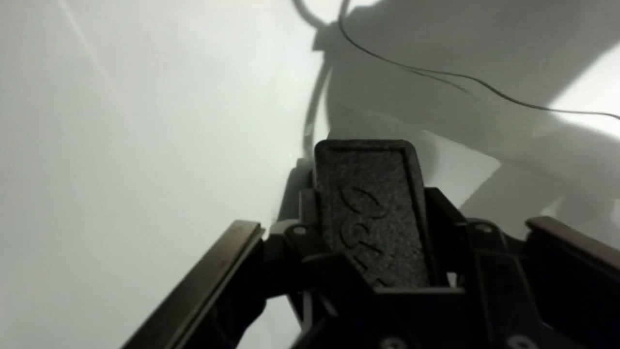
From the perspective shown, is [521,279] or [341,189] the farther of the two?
[341,189]

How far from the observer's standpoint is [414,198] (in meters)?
0.154

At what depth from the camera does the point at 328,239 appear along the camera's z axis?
0.461 feet

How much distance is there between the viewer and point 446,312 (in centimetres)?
9.0

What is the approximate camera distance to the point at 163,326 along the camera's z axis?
8.1cm

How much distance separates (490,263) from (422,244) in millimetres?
43

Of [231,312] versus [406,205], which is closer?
[231,312]

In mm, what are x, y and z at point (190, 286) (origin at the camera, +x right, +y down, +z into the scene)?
(-32, 29, 94)

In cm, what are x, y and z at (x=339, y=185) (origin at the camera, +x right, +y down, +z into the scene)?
(1.3, 0.4, 15.6)

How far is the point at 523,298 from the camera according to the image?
0.086 m

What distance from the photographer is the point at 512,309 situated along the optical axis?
0.266 ft

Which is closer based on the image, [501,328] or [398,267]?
[501,328]

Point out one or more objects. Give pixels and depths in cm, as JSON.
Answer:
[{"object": "eraser", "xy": [370, 193], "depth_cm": 15.5}]

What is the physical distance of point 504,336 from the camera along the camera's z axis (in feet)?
0.237

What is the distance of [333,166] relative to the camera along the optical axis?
16.2 centimetres

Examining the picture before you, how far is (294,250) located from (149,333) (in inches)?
1.82

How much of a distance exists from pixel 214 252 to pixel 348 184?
0.070m
